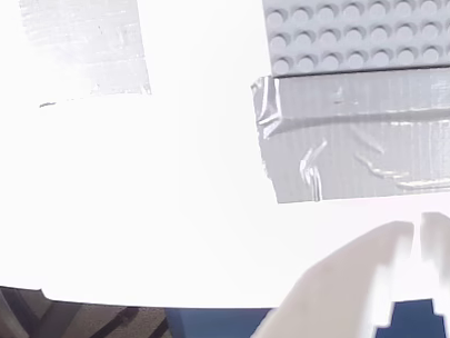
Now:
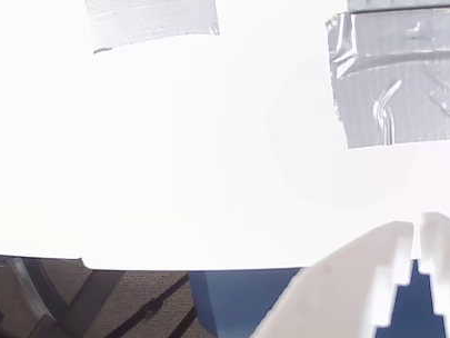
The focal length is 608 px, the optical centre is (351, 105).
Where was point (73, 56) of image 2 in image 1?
[22, 108]
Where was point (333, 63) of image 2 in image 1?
[260, 124]
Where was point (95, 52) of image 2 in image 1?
[40, 106]
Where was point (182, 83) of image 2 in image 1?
[120, 139]
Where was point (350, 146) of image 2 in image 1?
[279, 201]
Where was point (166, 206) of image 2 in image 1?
[113, 248]
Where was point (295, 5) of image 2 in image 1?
[220, 68]
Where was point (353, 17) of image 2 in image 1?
[277, 81]
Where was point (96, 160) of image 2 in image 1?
[48, 204]
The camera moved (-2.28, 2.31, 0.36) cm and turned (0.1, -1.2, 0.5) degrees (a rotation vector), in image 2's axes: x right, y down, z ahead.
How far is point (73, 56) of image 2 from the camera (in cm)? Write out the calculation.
Same point in image 1: (22, 108)
Lens distortion: too large to triangulate
Depth by eye ≈ 22.1 cm
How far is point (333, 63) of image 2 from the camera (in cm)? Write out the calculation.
Same point in image 1: (260, 124)
Lens distortion: small
Corrected for the turn = (260, 124) rotated by (-0.1, 1.2, -0.5) degrees = (273, 126)
Shift in y = 126 - 63 = 63 px
Pixels from centre = 126 - 105 = 21 px
Depth = (focal length · move down - pixels from centre · move ahead) / shift = (608 · 2.31 - 21 · 0.36) / 63 = (1404.48 - 7.56) / 63 = 1396.92 / 63 = 22.2 cm
